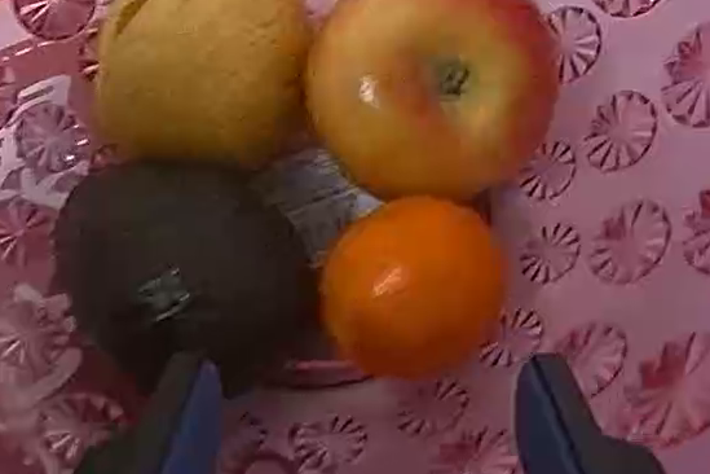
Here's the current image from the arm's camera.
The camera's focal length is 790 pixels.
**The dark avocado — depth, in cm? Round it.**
17

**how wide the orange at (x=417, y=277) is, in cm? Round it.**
4

